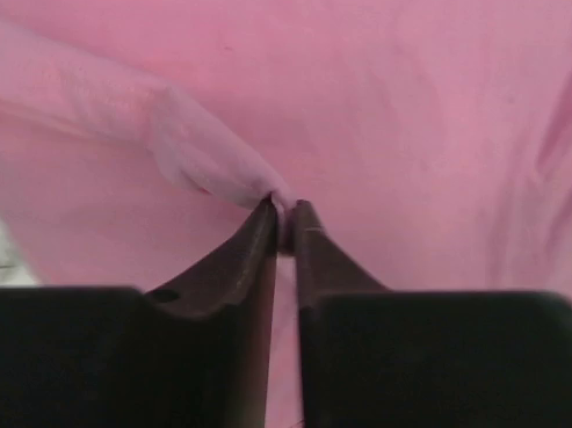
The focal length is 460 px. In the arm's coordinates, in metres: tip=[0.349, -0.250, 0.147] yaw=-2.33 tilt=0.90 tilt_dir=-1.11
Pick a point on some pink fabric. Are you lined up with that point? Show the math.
Pink fabric: pixel (377, 24)
Going straight down, the gripper lands at: (250, 196)
Error right in the picture: about 0.110 m
Error up in the picture: about 0.096 m
Picture right, in the arm's axes = (cos(yaw), sin(yaw)) = (cos(-2.33), sin(-2.33)) = (-0.688, -0.725)
Picture up, in the arm's axes = (-sin(yaw), cos(yaw)) = (0.725, -0.688)
Move = error right * picture right + error up * picture up = 0.110 * (-0.688, -0.725) + 0.096 * (0.725, -0.688) = (-0.006, -0.146) m
New position = tip + move = (0.349, -0.250) + (-0.006, -0.146) = (0.343, -0.396) m
Length of the move = sqrt((-0.006)^2 + (-0.146)^2) = 0.146 m
Lined up (within 0.02 m)? 0.146 >= 0.02, so no
